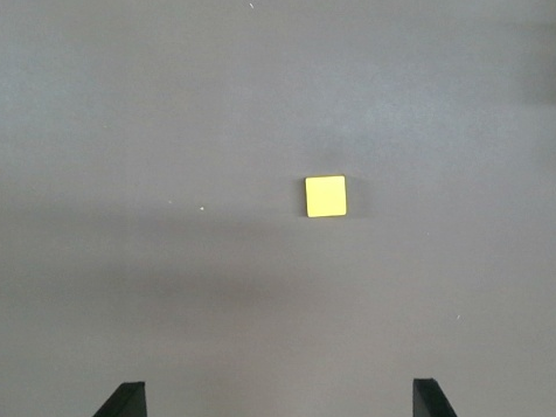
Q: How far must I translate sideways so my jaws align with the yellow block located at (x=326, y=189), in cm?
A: 3.5 cm right.
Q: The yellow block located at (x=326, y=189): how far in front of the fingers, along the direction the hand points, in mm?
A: Something like 418 mm.
